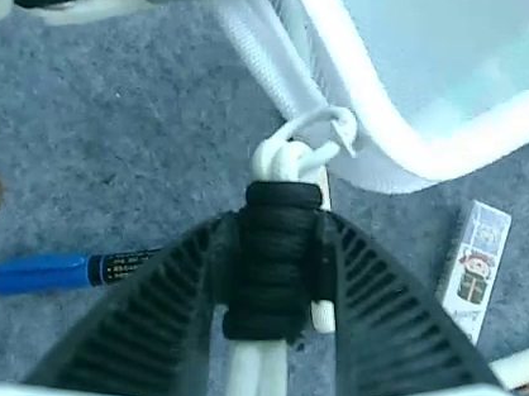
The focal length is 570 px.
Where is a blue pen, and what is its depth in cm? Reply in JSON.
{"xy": [41, 272], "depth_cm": 20.7}
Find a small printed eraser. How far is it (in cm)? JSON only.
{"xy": [471, 272], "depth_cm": 21.2}
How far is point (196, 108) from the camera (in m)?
0.238
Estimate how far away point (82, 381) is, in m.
0.077
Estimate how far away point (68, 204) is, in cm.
22.6
